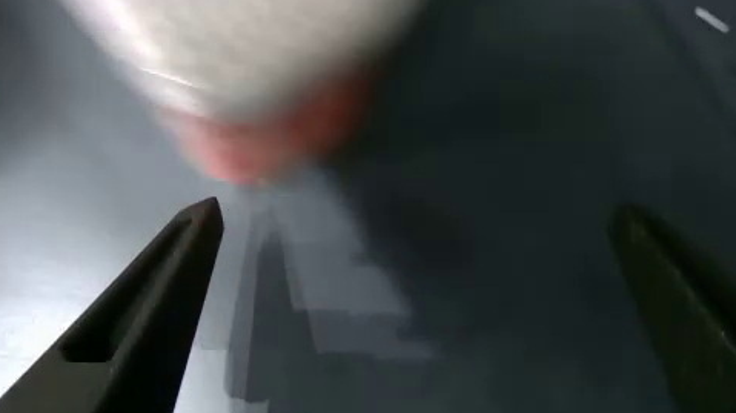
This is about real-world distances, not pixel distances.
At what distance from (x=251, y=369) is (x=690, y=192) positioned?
0.585 feet

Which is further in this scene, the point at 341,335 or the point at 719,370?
the point at 341,335

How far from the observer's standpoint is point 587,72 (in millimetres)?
197

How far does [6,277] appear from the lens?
0.505 feet

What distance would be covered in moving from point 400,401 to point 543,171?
0.099 meters

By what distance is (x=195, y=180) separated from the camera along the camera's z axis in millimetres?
169

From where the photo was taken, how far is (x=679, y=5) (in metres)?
0.193

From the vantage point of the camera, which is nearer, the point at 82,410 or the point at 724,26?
the point at 82,410

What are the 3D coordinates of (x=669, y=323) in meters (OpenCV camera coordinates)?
(0.060, 0.023, 0.097)

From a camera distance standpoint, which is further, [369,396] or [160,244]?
[369,396]

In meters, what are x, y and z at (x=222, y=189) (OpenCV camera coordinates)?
(-0.049, -0.006, 0.171)

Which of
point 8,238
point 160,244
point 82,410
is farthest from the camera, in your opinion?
point 8,238

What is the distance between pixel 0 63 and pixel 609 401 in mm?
239

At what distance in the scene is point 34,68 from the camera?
16.9 cm

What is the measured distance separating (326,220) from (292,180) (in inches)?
0.72

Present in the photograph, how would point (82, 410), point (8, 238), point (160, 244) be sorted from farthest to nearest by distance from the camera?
point (8, 238), point (160, 244), point (82, 410)

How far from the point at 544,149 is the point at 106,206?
0.154 metres

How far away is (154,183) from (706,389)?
0.517 ft

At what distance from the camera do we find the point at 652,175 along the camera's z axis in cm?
19.4

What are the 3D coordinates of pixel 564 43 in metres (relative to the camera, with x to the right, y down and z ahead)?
(0.077, -0.064, 0.198)

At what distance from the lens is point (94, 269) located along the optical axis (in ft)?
0.518

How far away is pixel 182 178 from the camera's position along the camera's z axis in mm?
168

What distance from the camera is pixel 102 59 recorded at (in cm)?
17.2
